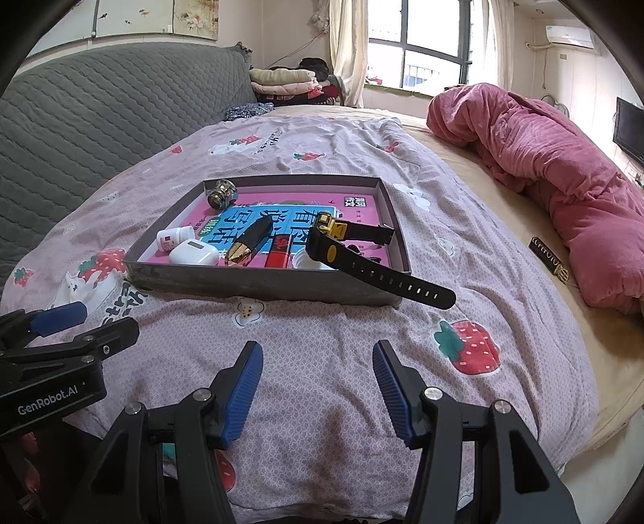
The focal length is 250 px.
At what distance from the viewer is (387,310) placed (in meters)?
0.214

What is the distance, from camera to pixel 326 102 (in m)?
1.589

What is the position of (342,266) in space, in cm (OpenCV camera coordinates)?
(1.8, -1.2, 18.9)

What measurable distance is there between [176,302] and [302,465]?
0.184 m

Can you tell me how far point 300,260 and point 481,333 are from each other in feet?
0.600

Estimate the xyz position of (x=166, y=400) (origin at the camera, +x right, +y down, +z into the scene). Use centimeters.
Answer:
(-12.2, 9.4, 15.3)

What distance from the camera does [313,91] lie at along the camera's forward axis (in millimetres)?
1488

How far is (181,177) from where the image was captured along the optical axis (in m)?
0.464

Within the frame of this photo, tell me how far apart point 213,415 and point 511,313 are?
270 mm

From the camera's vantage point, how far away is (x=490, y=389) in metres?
0.147

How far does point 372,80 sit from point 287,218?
332.4 cm

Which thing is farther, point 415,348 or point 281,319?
point 281,319

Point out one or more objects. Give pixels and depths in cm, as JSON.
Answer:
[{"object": "bedspread", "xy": [322, 343], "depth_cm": 19.6}, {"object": "tray", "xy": [262, 288], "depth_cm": 21.4}, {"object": "watch", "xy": [334, 242], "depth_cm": 18.7}]

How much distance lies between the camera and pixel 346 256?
18.5cm

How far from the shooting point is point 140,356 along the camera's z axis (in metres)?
0.174

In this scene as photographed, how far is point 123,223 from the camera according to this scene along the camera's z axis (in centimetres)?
32.4

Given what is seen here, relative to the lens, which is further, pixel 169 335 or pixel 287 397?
pixel 169 335
